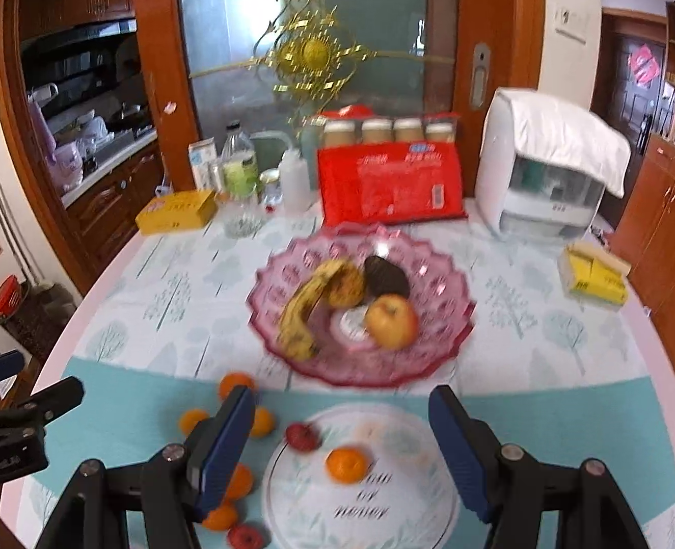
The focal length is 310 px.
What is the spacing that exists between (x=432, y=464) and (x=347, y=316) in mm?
224

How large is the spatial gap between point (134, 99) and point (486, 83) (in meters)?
2.151

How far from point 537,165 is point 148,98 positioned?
882 mm

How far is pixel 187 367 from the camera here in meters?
0.370

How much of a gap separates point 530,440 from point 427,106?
67.3 centimetres

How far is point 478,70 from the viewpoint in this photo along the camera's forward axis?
0.511 m

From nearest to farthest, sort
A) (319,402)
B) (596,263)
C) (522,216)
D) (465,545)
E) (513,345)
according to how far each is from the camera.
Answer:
(465,545)
(319,402)
(513,345)
(596,263)
(522,216)

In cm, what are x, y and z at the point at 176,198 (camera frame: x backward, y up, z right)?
(-65.4, 18.8, -37.9)

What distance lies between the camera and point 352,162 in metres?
0.516

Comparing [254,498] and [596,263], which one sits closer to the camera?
[254,498]

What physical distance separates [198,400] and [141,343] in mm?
154

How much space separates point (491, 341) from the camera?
1.261 feet

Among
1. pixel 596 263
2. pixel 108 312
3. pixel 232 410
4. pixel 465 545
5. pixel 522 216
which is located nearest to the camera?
pixel 232 410

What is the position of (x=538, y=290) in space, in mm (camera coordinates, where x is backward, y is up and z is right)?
(-454, -19, 345)

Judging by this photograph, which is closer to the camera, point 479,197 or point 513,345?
point 513,345

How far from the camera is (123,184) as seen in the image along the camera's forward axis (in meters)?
1.328

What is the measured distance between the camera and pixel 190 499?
0.056 metres

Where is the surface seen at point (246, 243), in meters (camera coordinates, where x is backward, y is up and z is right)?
(-0.571, 0.060, -0.172)

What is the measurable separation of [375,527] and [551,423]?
24.5cm

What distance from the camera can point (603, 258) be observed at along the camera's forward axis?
404 mm

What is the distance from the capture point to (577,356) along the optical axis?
1.149 ft

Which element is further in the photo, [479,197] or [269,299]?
[479,197]

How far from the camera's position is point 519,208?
1.611 feet
